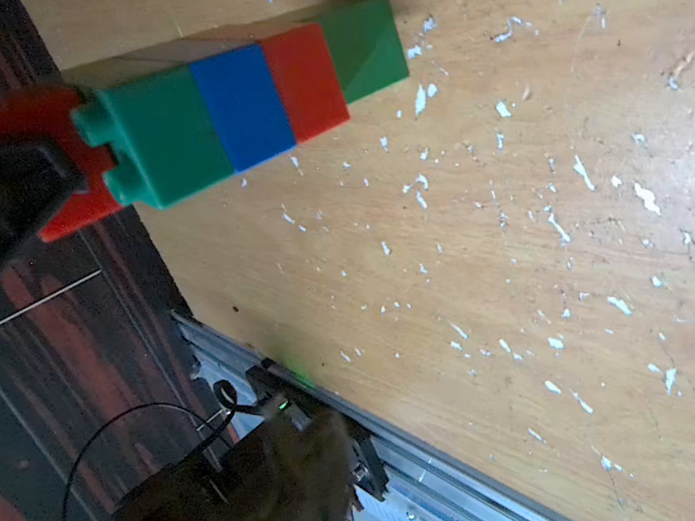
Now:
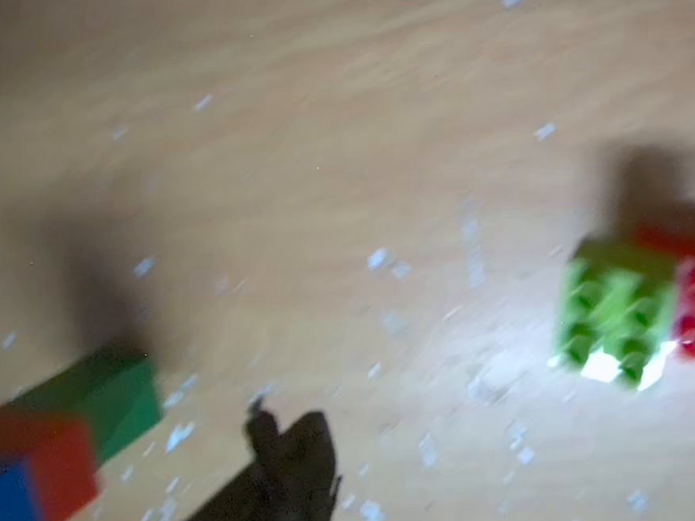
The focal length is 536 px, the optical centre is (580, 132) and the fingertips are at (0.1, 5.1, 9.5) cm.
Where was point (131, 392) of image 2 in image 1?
[373, 29]
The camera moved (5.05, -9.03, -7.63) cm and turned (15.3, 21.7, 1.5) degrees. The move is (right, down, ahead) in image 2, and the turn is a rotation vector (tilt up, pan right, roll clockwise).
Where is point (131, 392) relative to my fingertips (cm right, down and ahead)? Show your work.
In image 1: (373, 29)
Lens distortion: small, but non-square pixels can throw off triangulation
Depth by eye ~ 23.3 cm
Right of the camera ~ -19.6 cm
Down from the camera ~ 10.6 cm
Offset = (right, down, depth) - fingertips = (-19.6, 10.6, 23.3) - (0.1, 5.1, 9.5) = (-19.7, 5.5, 13.8) cm
Would closing now pinch that exact spot? no
